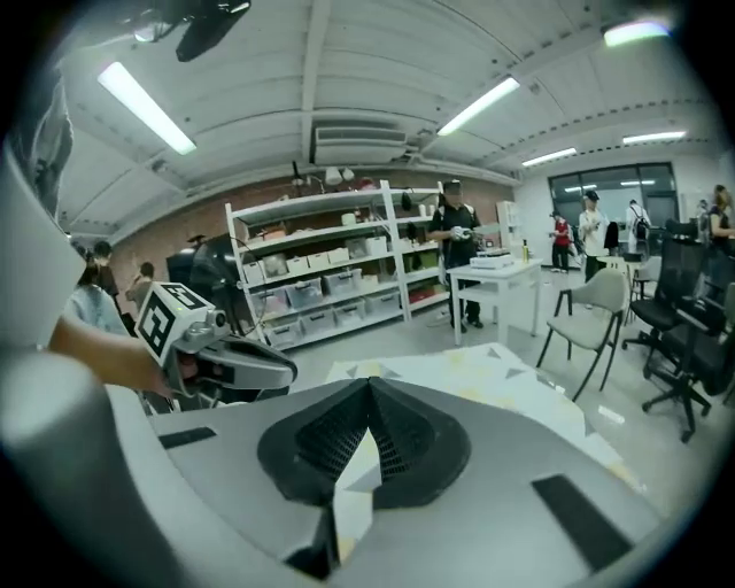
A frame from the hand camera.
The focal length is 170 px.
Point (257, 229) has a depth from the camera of 232.1 cm.
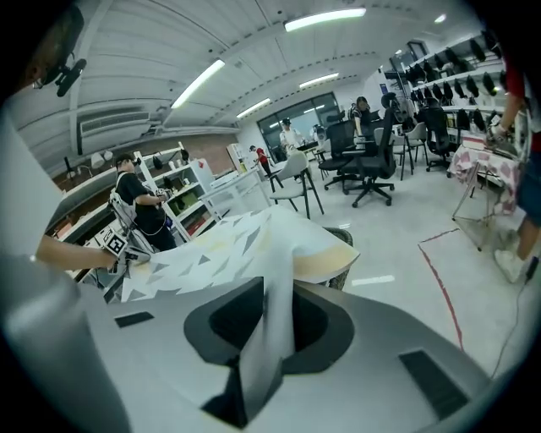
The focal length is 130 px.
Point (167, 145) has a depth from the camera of 260.4 cm.
